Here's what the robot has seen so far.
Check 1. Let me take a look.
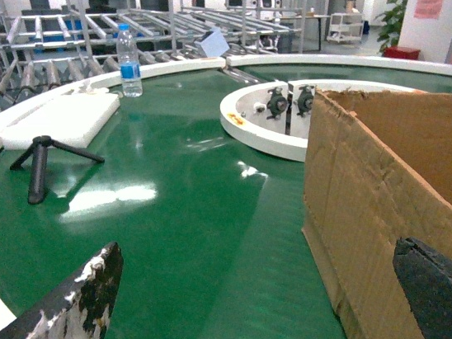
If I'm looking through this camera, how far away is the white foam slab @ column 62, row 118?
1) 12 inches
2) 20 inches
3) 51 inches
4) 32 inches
4
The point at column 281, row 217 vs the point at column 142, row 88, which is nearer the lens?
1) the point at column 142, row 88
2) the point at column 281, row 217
2
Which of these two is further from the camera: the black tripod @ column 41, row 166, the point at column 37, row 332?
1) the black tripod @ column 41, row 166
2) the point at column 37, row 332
1
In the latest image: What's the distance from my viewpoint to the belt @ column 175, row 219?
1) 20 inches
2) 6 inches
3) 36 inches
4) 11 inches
1
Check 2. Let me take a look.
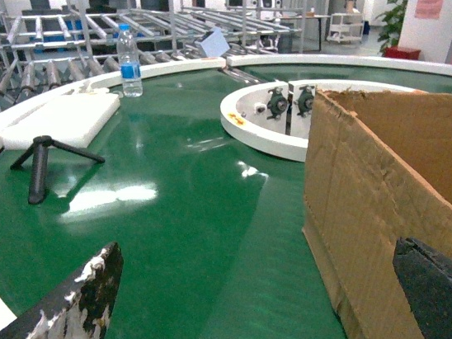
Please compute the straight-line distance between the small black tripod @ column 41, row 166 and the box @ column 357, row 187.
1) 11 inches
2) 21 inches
2
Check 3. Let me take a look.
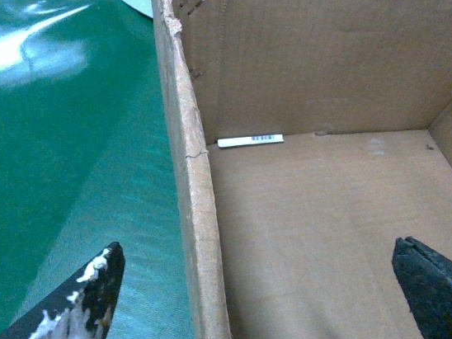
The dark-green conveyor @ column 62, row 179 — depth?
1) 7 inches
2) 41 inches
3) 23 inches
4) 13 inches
4
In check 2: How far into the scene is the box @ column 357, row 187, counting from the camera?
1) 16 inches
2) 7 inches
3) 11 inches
3
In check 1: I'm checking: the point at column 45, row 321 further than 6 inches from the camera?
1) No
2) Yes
1
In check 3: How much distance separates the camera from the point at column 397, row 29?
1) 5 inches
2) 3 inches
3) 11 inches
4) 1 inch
3
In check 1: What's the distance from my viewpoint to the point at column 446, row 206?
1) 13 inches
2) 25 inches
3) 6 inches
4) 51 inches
3
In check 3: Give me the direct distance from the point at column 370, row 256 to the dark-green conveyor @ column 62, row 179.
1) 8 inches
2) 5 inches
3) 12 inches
3
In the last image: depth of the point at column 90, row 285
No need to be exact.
3 inches
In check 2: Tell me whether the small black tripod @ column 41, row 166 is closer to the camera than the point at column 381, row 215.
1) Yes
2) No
2
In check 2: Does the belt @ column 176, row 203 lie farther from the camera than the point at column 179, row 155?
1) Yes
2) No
2
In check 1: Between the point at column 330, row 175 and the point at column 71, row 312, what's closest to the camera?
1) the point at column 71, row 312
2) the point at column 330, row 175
1
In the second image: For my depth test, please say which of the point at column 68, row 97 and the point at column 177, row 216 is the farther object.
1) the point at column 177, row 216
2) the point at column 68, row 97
2
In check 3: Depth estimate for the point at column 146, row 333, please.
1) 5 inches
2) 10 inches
2
